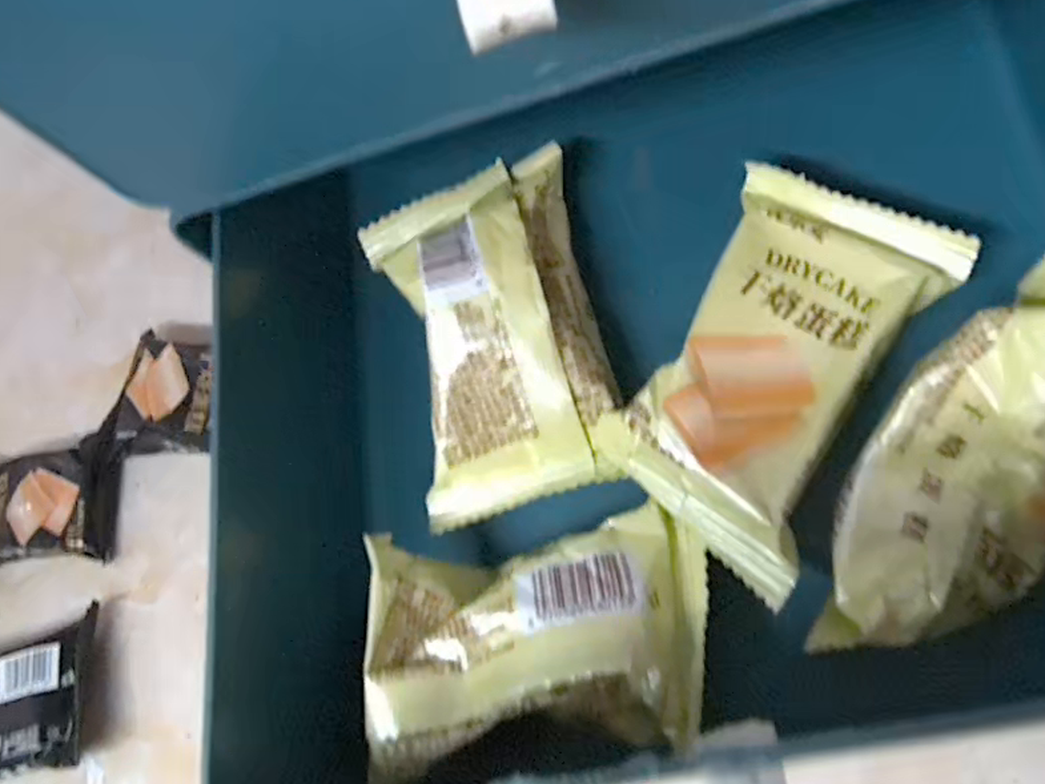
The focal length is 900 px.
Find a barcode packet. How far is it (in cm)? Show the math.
Location: (571, 634)
Edge pixels: (363, 672), (704, 633)
Size in the image = sqrt((704 - 363)^2 + (672 - 633)^2) = 343 px
Physical size ≈ 7.1 cm
Distance = focal length * physical size / size in the image = 900 * 7.1 / 343 = 18.6 cm
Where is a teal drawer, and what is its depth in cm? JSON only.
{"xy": [971, 101], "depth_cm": 21.3}
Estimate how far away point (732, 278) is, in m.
0.202
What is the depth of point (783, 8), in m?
0.154
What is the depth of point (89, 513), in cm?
35.4
